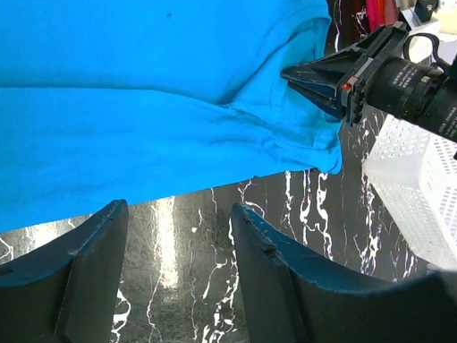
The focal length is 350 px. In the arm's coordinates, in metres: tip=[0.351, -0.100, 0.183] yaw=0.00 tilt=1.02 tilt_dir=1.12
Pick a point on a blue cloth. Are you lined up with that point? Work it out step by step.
Blue cloth: pixel (73, 78)
Where the gripper would land, going straight down: (62, 187)
Offset right in the picture ≈ 0.007 m
Offset up in the picture ≈ 0.091 m
Picture right, in the arm's axes = (cos(yaw), sin(yaw)) = (cos(0.00), sin(0.00)) = (1.000, 0.000)
Picture up, in the arm's axes = (-sin(yaw), cos(yaw)) = (0.000, 1.000)
Move = offset right · picture right + offset up · picture up = 0.007 · (1.000, 0.000) + 0.091 · (0.000, 1.000) = (0.007, 0.091) m
New position = tip + move = (0.351, -0.100) + (0.007, 0.091) = (0.358, -0.009) m
Distance to move = √(0.007² + 0.091²) = 0.091 m
Lined up (within 0.02 m)? 0.091 ≥ 0.02, so no
